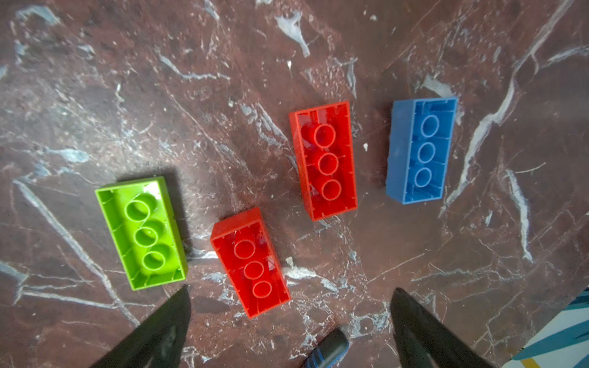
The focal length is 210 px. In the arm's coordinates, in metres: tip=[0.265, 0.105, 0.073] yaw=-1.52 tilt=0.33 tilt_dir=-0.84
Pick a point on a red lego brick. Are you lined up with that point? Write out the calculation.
Red lego brick: pixel (240, 239)
Going straight down, the gripper lands at: (272, 241)
Gap right in the image ≈ -0.021 m
Gap up in the image ≈ 0.007 m
Image right, in the arm's axes = (cos(yaw), sin(yaw)) = (cos(-1.52), sin(-1.52)) = (0.051, -0.999)
Image up, in the arm's axes = (-sin(yaw), cos(yaw)) = (0.999, 0.051)
Move = gap right × image right + gap up × image up = -0.021 × (0.051, -0.999) + 0.007 × (0.999, 0.051) = (0.006, 0.021) m
New position = tip + move = (0.265, 0.105) + (0.006, 0.021) = (0.271, 0.126) m
Length of the move = √(0.006² + 0.021²) = 0.022 m
Lined up (within 0.02 m)? 0.022 ≥ 0.02, so no
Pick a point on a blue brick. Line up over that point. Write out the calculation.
Blue brick: pixel (422, 119)
Going straight down, the gripper lands at: (272, 241)
Gap right in the image ≈ 0.096 m
Gap up in the image ≈ 0.075 m
Image right, in the arm's axes = (cos(yaw), sin(yaw)) = (cos(-1.52), sin(-1.52)) = (0.051, -0.999)
Image up, in the arm's axes = (-sin(yaw), cos(yaw)) = (0.999, 0.051)
Move = gap right × image right + gap up × image up = 0.096 × (0.051, -0.999) + 0.075 × (0.999, 0.051) = (0.080, -0.092) m
New position = tip + move = (0.265, 0.105) + (0.080, -0.092) = (0.345, 0.013) m
Length of the move = √(0.080² + (-0.092)²) = 0.122 m
Lined up before moving (within 0.02 m)? 0.122 ≥ 0.02, so no
